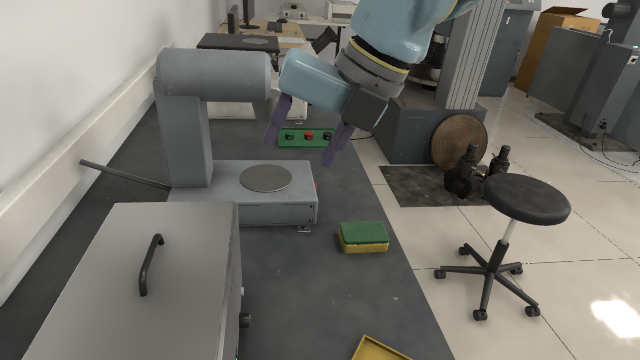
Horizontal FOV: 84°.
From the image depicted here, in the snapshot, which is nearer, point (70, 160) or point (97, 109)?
point (70, 160)

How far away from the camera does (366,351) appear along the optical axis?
0.538 meters

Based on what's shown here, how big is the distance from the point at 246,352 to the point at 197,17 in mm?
2289

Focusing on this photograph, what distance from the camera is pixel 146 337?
1.107 feet

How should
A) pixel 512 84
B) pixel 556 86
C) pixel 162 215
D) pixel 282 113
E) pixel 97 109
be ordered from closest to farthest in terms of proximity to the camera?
pixel 282 113 < pixel 162 215 < pixel 97 109 < pixel 556 86 < pixel 512 84

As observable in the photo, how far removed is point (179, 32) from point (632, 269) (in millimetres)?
2706

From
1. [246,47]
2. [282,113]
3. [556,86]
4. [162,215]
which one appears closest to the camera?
[282,113]

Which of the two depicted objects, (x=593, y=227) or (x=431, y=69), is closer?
(x=593, y=227)

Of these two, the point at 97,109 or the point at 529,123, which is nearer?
the point at 97,109

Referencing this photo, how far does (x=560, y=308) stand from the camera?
1.663 metres

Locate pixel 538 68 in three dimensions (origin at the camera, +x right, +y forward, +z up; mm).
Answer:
(2669, 4335, 1362)

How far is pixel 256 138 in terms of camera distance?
1.144 m

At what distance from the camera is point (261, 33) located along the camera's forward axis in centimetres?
295.1

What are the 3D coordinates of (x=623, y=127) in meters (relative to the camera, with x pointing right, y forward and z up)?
(2.836, 3.317, 0.491)

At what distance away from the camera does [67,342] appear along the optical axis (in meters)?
0.327

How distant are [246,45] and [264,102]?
56.2 centimetres

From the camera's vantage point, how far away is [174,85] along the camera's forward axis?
62.9cm

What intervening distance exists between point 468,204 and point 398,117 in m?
0.767

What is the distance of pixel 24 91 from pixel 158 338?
0.559 m

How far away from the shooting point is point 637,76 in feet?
9.720

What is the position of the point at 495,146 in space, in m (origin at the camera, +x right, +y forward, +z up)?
(1.574, 3.182, 0.300)

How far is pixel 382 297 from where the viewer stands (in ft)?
2.077

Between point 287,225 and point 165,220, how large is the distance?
1.083ft
